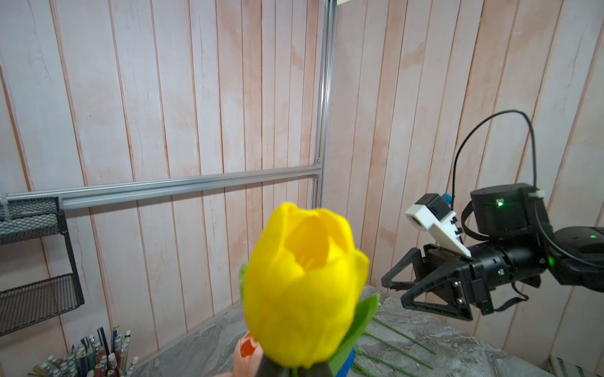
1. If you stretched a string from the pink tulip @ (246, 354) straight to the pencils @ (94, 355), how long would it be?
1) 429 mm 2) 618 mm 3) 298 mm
3) 298 mm
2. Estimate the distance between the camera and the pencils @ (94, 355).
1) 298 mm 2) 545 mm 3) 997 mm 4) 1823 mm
1) 298 mm
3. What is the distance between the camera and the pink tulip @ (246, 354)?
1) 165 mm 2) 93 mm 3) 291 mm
1) 165 mm
